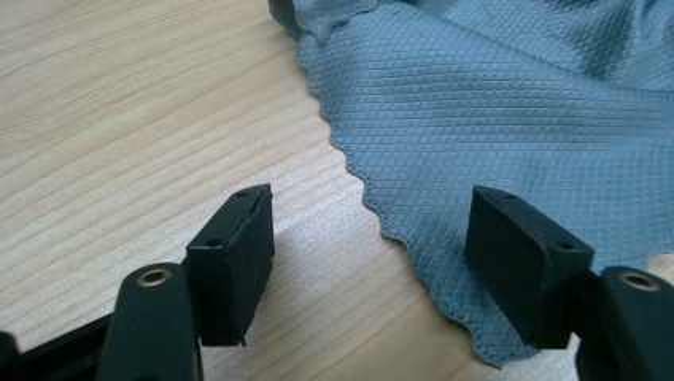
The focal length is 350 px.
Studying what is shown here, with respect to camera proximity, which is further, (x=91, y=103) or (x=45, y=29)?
(x=45, y=29)

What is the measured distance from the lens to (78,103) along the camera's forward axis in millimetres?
139

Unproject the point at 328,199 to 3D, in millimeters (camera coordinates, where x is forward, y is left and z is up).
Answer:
(117, 3, -3)

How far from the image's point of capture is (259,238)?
0.08m

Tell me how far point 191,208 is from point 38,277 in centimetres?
4.7

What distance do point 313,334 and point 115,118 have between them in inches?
4.45

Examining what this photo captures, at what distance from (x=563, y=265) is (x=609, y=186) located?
75mm

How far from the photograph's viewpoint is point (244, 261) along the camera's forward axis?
72 millimetres

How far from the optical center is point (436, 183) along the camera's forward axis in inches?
4.12

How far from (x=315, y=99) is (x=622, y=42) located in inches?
5.13

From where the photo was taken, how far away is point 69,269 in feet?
0.34

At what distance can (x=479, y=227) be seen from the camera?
0.279 ft

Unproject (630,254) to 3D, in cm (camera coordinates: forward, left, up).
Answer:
(9.4, -8.1, -1.8)

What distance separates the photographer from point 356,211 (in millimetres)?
114

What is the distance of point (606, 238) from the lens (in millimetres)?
96

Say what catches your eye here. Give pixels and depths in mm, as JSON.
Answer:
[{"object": "cloth", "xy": [509, 119], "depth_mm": 111}]

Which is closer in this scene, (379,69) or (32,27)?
(379,69)

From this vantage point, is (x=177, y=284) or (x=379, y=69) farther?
(x=379, y=69)
